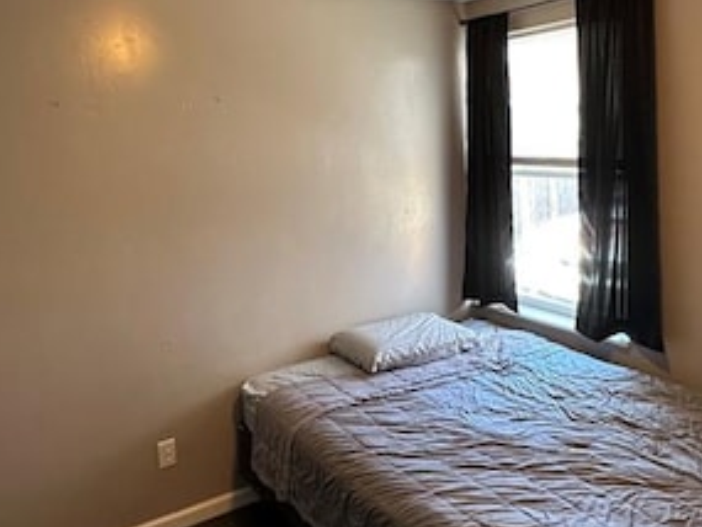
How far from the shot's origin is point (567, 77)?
3.16 metres

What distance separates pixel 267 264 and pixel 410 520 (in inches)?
55.5

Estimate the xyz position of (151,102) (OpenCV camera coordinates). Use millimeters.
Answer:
(-856, -698, 2575)

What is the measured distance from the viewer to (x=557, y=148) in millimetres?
3232

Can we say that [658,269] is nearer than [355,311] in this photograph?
Yes

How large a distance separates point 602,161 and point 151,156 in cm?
200

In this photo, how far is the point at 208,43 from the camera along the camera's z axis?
8.76 ft

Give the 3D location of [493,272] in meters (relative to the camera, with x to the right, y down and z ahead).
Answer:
(0.77, 0.02, 3.55)

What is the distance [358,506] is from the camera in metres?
2.14

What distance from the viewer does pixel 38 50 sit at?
228cm

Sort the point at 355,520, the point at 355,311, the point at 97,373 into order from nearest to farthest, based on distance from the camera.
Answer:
the point at 355,520
the point at 97,373
the point at 355,311

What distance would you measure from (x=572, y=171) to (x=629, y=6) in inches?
32.7

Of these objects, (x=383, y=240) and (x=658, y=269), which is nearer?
(x=658, y=269)

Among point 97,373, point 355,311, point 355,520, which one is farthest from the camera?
point 355,311

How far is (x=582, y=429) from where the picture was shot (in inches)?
95.5

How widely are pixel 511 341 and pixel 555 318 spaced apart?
0.33 meters

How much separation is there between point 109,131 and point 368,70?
1.37m

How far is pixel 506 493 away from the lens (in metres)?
2.05

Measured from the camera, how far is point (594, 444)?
232cm

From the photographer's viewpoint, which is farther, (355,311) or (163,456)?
(355,311)

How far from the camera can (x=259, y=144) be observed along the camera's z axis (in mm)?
2900

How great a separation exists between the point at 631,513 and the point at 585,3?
81.6 inches

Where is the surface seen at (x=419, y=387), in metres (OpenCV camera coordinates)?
(0.28, 0.51, 2.80)
